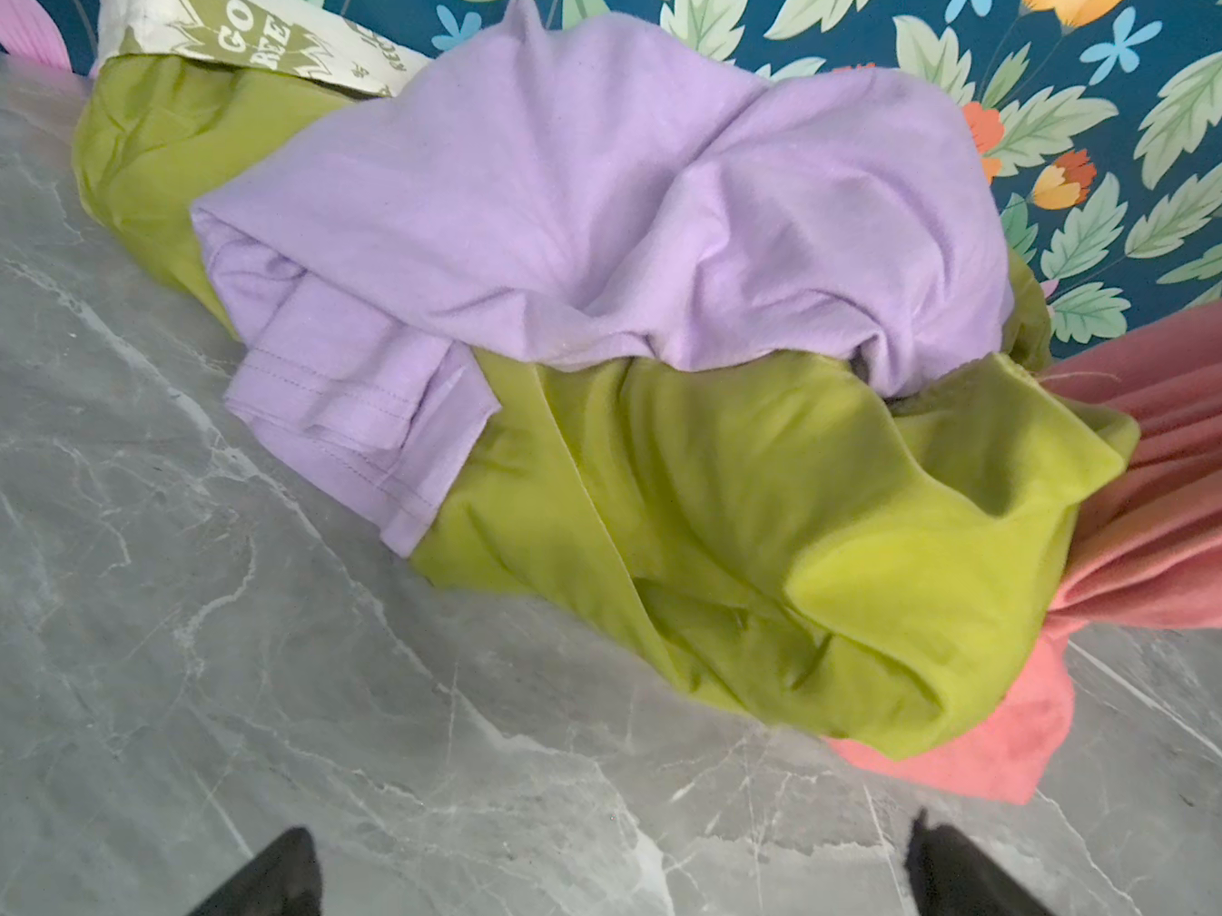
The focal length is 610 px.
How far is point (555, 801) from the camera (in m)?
0.222
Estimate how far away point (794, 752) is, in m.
0.258
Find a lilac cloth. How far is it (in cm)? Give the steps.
Position in the image: (591, 201)
Opposite edges: (246, 343), (961, 115)
Apparent size = sqrt((961 - 246)^2 + (343 - 115)^2) = 750 px
Actual size ≈ 30.6 cm
Distance = focal length * actual size / apparent size = 610 * 30.6 / 750 = 24.9 cm
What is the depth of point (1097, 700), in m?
0.325
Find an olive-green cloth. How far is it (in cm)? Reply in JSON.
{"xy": [815, 545], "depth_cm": 17.9}
